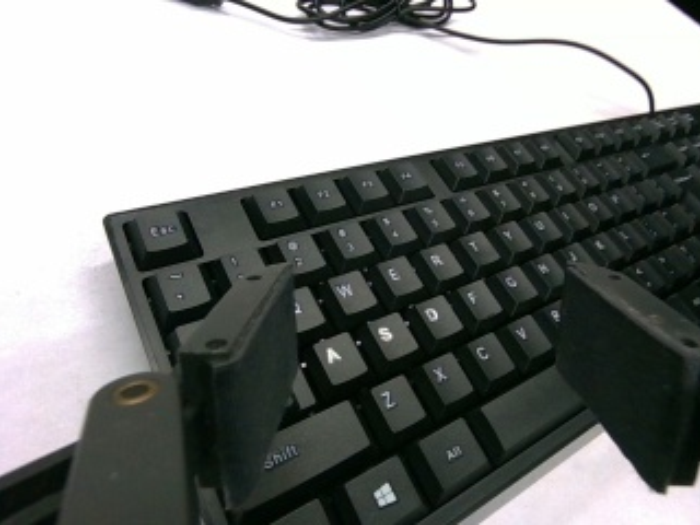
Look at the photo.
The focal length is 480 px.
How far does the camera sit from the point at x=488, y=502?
The camera is separated from the point at x=488, y=502 by 13.4 cm.
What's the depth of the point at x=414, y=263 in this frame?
Relative to the camera, the point at x=414, y=263 sits at a depth of 17.3 cm.
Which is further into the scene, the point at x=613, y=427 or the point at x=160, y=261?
For the point at x=613, y=427 versus the point at x=160, y=261, the deeper object is the point at x=160, y=261.
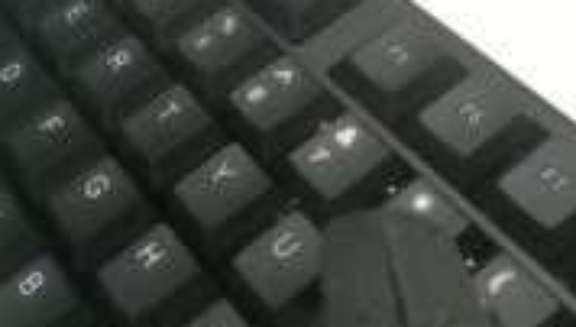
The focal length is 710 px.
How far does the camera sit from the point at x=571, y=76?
The camera is separated from the point at x=571, y=76 by 15.3 cm.
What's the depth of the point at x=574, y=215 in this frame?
Relative to the camera, the point at x=574, y=215 sits at a depth of 10.8 cm.
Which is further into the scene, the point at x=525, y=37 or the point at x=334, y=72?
For the point at x=525, y=37 versus the point at x=334, y=72, the deeper object is the point at x=525, y=37.
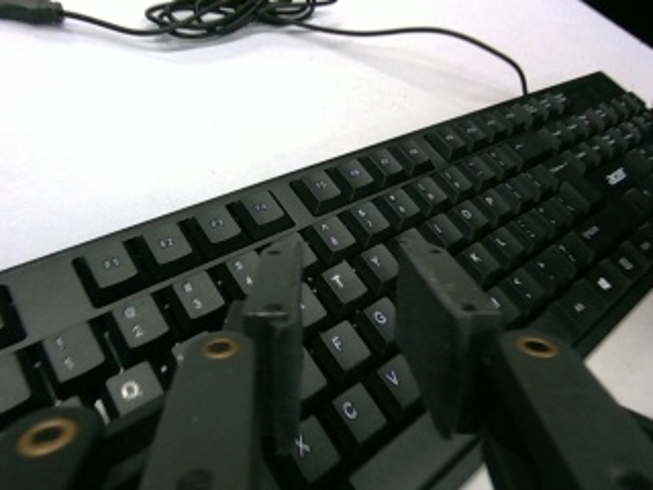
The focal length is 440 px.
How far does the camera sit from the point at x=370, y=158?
The camera is separated from the point at x=370, y=158 by 20.2 cm.
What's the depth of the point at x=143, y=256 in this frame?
Relative to the camera, the point at x=143, y=256 sits at a depth of 14.5 cm.
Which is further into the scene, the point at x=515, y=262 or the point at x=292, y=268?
For the point at x=515, y=262 versus the point at x=292, y=268, the deeper object is the point at x=515, y=262.
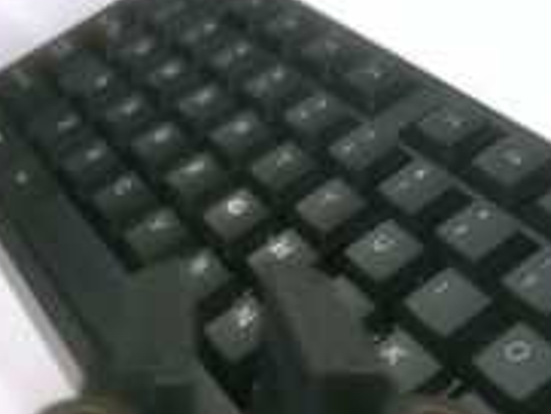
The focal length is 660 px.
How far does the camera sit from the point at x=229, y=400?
The camera is separated from the point at x=229, y=400 by 14.0 cm.
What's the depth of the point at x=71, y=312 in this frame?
Relative to the camera, the point at x=71, y=312 sits at a depth of 16.3 cm.
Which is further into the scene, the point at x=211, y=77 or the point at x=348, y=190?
For the point at x=211, y=77 versus the point at x=348, y=190, the deeper object is the point at x=211, y=77.
